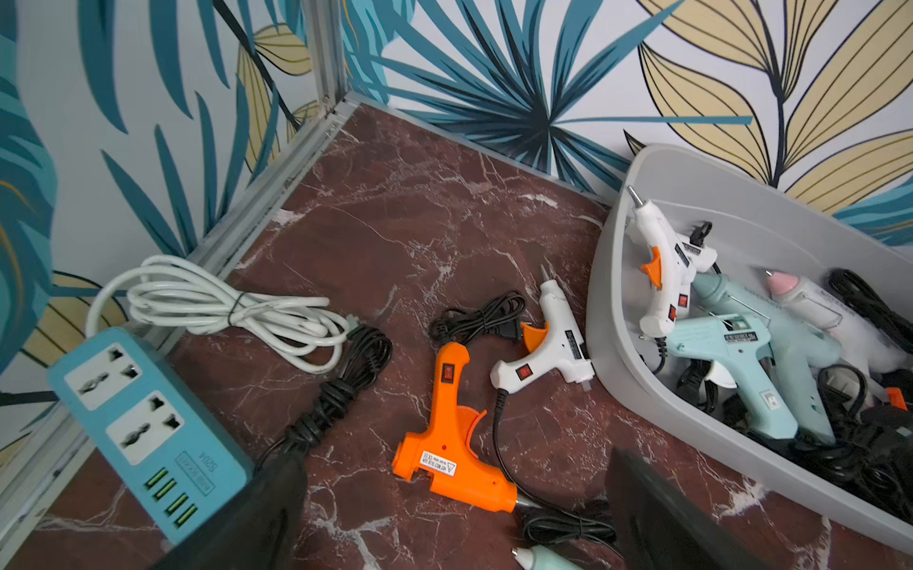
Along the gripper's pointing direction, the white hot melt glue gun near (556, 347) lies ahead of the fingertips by twenty centimetres.
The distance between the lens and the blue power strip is twenty-two centimetres.
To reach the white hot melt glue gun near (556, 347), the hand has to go right.
